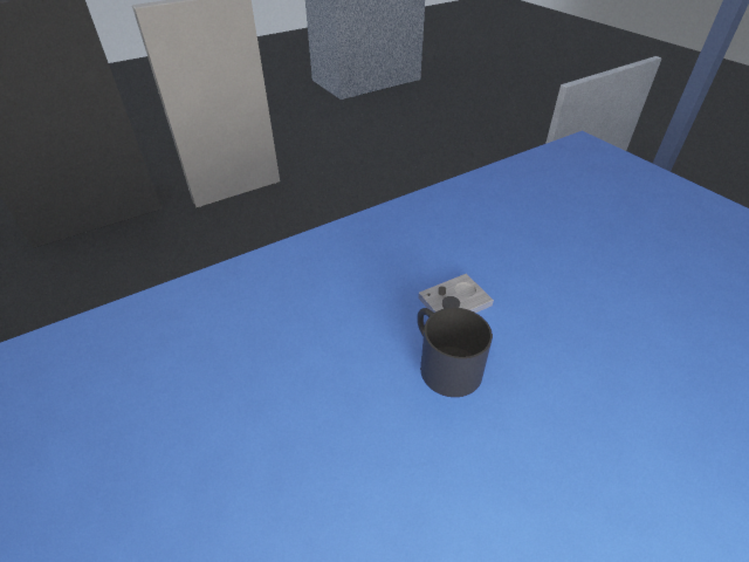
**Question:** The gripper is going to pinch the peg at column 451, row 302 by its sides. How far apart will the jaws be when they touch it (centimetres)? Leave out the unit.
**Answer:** 2.9

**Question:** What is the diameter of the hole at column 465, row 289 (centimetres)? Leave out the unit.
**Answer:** 3.6

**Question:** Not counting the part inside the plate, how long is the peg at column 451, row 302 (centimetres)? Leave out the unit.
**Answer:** 0.6

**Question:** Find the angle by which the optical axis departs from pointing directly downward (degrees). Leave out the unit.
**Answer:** 47

